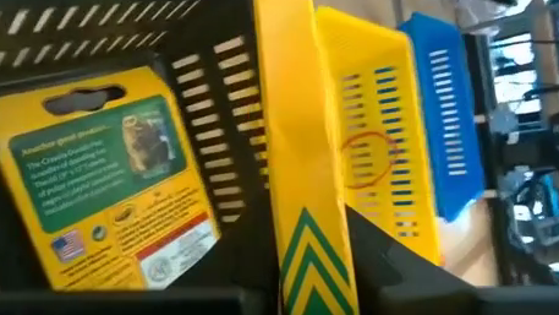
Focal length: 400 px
<question>Identify the one closer to the camera: the yellow-and-green crayon box near (295, 123) or the spot at (525, 179).</question>
<answer>The yellow-and-green crayon box near (295, 123).</answer>
<question>How far is the spot at (411, 168) from where the picture was taken?</question>
<answer>26.9 centimeters.</answer>
<question>How far is the spot at (3, 64) located from the yellow-and-green crayon box near (295, 123)?</question>
<answer>10.7 centimeters.</answer>
<question>What depth would a depth sensor at the camera report for the spot at (116, 66)?</question>
<answer>15.6 centimeters.</answer>
<question>Along the viewing direction, how far away is the spot at (3, 64)?</question>
<answer>11.7 centimeters.</answer>
<question>I need to know if the spot at (401, 210) is closer than 10 centimeters to the camera. Reply YES or NO.</question>
<answer>NO.</answer>
